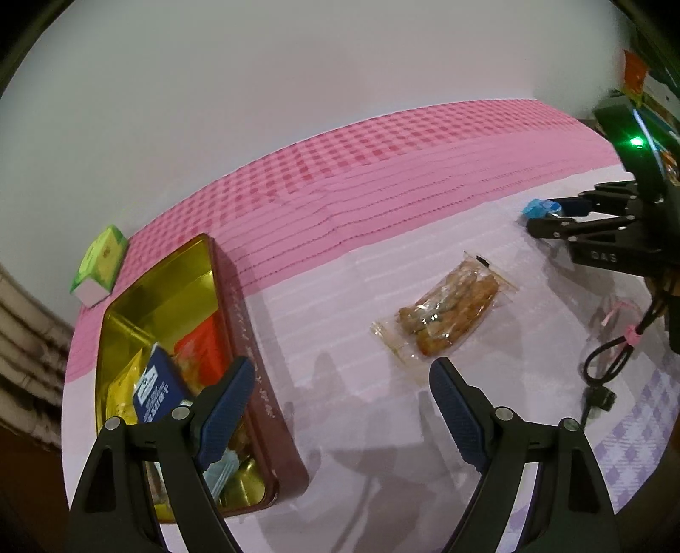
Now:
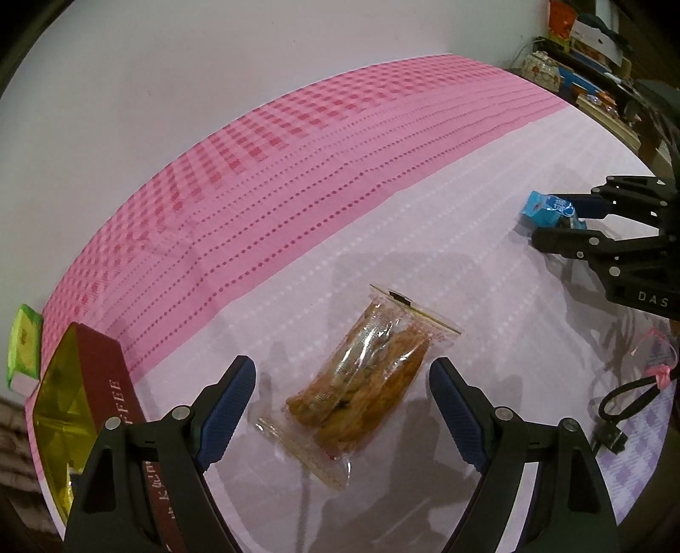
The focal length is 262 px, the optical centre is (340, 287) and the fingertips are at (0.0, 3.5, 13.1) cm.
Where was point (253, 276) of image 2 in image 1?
[379, 234]
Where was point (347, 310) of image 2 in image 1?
[447, 264]
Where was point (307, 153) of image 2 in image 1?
[420, 163]
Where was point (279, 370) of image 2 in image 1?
[391, 295]
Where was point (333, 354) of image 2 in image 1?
[435, 287]
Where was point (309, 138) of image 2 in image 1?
[421, 152]
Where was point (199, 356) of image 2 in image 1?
[326, 278]
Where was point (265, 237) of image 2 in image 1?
[389, 212]
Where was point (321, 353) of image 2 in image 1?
[426, 287]
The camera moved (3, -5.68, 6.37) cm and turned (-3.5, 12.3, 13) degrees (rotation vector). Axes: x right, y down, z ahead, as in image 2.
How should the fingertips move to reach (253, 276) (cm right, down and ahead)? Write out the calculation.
Same point in image 1: (379, 234)
Lens distortion: small
Without the rotation = (379, 234) rotated by (3.5, -12.3, -13) degrees = (308, 216)
Disparity in y = 216 - 276 = -60 px
Pixels from centre = 216 - 287 = -71 px
Depth = (focal length · move down - pixels from centre · move ahead) / disparity = (262 · (-5.68) - (-71) · 6.37) / (-60) = (-1488.16 - (-452.27)) / (-60) = -1035.89 / (-60) = 17.3 cm
Right of the camera ≈ -6.0 cm
Down from the camera ≈ -0.7 cm
Offset = (right, down, depth) - fingertips = (-6.0, -0.7, 17.3) - (0.0, 3.5, 13.1) = (-6.0, -4.2, 4.2) cm
Between the fingers? no
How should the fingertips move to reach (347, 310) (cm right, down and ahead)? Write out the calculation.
Same point in image 1: (447, 264)
Lens distortion: small
Without the rotation = (447, 264) rotated by (3.5, -12.3, -13) degrees = (378, 233)
Disparity in y = 233 - 310 = -77 px
Pixels from centre = 233 - 287 = -54 px
Depth = (focal length · move down - pixels from centre · move ahead) / disparity = (262 · (-5.68) - (-54) · 6.37) / (-77) = (-1488.16 - (-343.98)) / (-77) = -1144.18 / (-77) = 14.9 cm
Right of the camera = (x - centre x) · depth / focal length = (347 - 340) · 14.9 / 262 = 0.4 cm
Down from the camera = (y - centre y) · depth / focal length = (310 - 287) · 14.9 / 262 = 1.3 cm
Offset = (right, down, depth) - fingertips = (0.4, 1.3, 14.9) - (0.0, 3.5, 13.1) = (0.4, -2.2, 1.8) cm
Between the fingers? no
